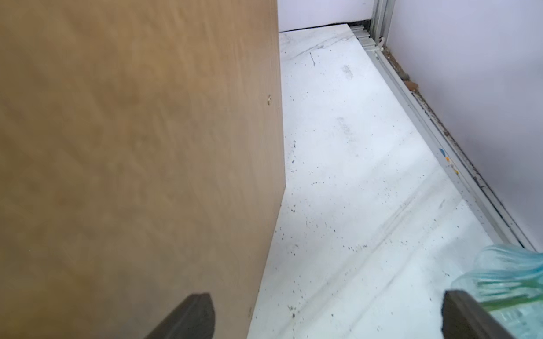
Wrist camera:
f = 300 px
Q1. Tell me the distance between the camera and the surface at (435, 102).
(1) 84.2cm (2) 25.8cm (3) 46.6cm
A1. 3

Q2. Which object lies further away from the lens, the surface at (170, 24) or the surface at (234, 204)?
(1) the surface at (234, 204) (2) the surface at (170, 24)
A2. 1

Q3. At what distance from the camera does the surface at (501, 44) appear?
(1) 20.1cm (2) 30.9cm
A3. 2

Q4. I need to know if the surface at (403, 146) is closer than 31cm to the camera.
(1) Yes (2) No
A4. 2

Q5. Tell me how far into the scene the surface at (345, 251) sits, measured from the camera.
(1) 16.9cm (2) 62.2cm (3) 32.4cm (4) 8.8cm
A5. 3

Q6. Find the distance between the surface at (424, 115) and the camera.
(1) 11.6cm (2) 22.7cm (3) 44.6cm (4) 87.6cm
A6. 3

